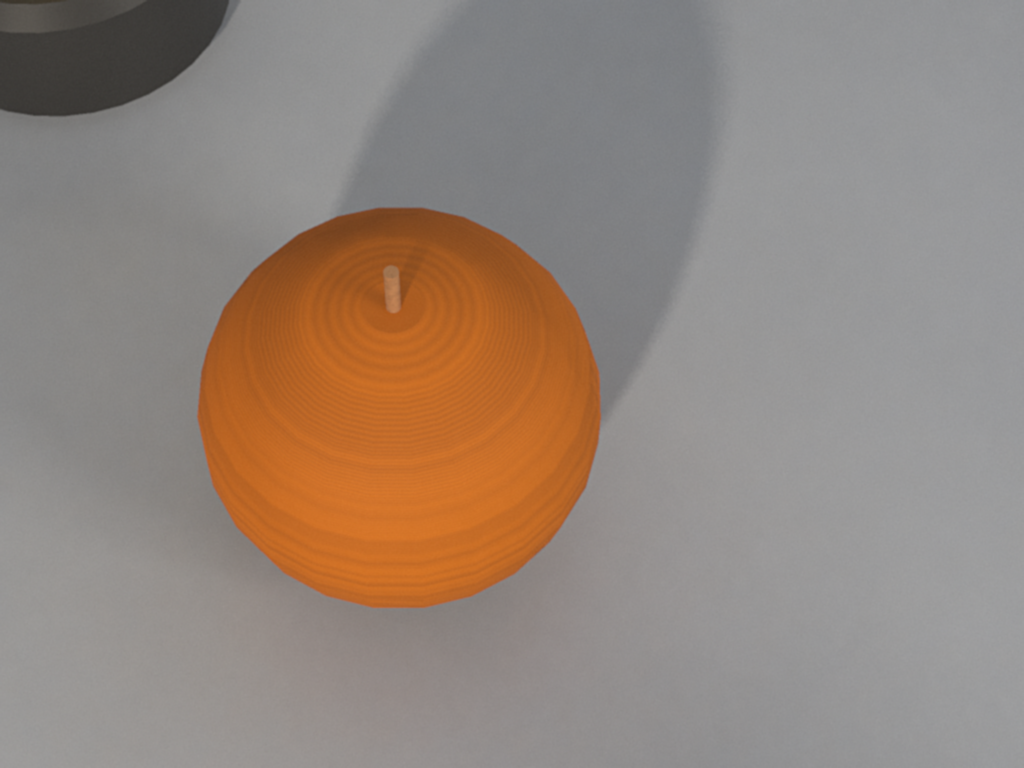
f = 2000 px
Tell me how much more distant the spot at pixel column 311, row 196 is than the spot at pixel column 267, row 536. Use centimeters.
8.4cm
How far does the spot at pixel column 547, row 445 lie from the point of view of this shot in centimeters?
33.5cm
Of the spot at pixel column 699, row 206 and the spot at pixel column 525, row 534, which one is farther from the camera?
The spot at pixel column 699, row 206
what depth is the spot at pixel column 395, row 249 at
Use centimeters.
33.8cm
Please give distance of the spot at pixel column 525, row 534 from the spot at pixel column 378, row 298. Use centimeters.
4.8cm
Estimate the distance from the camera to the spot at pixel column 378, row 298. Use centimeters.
33.1cm
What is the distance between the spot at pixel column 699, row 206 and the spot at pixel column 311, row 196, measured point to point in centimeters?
8.2cm
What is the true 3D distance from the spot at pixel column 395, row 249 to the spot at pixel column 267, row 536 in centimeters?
5.3cm
